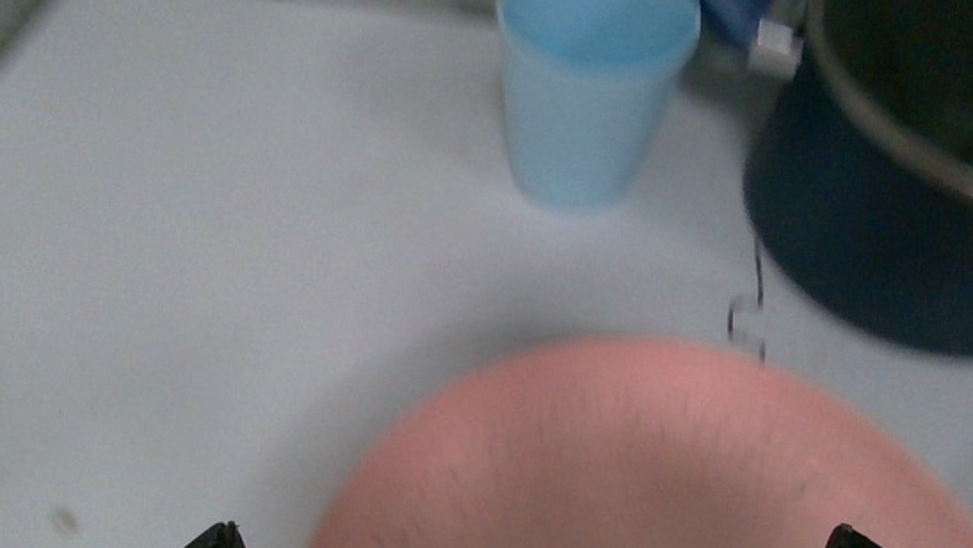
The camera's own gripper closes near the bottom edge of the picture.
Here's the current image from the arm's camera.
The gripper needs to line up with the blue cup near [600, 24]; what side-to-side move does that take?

right: 5.3 centimeters

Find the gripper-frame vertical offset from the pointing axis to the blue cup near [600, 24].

up: 5.1 centimeters

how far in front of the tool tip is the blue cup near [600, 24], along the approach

around 25.5 centimeters

